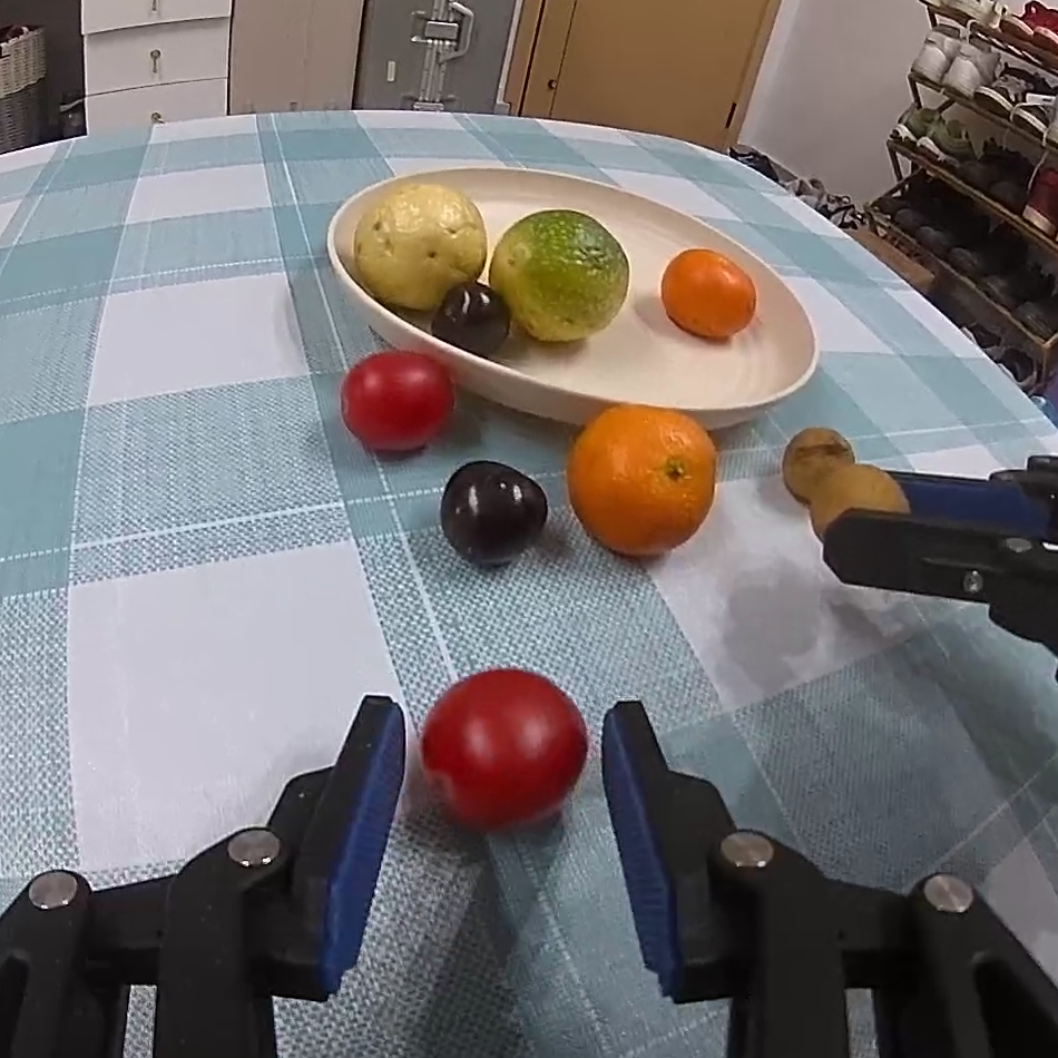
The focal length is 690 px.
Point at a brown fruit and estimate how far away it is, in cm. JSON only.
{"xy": [816, 453], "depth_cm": 20.3}
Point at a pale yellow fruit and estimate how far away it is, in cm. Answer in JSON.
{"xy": [421, 237], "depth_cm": 20.8}
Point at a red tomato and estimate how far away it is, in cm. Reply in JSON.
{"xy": [501, 745], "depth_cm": 11.4}
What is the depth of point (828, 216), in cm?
166.5
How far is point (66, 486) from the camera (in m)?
0.167
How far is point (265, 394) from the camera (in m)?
0.205
